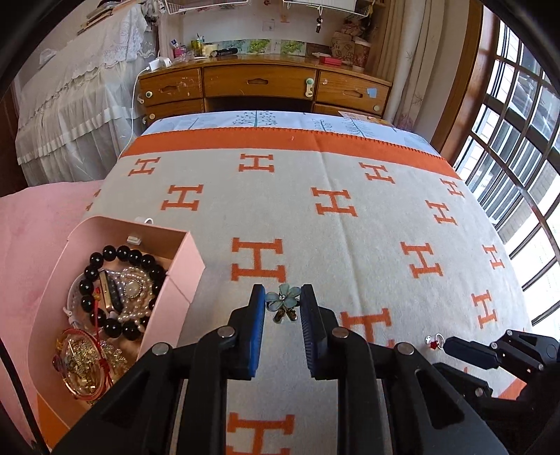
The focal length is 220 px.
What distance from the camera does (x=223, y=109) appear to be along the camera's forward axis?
2.866 feet

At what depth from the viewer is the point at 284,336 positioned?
0.15 m

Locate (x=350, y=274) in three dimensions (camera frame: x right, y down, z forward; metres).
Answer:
(0.063, 0.033, 0.182)

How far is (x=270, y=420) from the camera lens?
0.11 metres

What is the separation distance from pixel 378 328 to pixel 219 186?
0.725 feet

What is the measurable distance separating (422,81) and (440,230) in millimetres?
866

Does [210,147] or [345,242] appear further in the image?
[210,147]

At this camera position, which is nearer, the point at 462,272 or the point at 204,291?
the point at 204,291

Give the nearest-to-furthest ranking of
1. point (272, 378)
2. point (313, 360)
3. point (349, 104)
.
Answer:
1. point (313, 360)
2. point (272, 378)
3. point (349, 104)

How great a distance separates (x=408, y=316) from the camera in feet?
0.52

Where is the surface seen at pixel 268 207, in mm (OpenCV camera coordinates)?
(-11, -31, 224)

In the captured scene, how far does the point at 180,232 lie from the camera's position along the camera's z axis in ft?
0.46

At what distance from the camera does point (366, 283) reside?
0.580ft

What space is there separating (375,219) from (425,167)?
8.85 inches

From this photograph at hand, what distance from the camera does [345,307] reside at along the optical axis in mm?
163

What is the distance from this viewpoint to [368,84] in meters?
0.70

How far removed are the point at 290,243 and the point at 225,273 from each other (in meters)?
0.06
